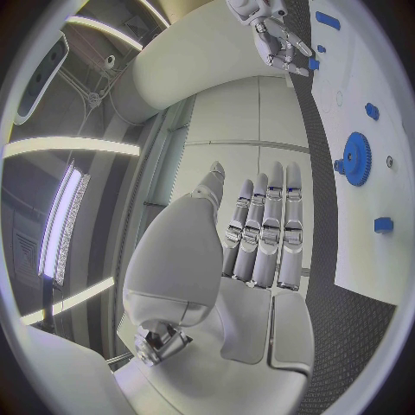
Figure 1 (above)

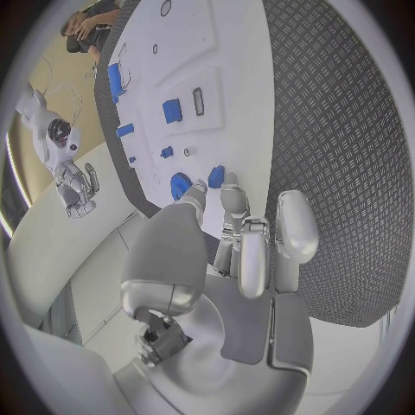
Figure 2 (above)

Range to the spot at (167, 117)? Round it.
0.1 m.
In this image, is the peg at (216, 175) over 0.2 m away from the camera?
Nope.
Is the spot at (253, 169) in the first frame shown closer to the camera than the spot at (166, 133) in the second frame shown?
Nope.
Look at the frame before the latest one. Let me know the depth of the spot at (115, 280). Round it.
1.4 m.
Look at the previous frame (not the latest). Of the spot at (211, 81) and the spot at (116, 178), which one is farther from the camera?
The spot at (116, 178).
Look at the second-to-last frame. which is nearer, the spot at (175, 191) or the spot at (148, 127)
The spot at (175, 191).
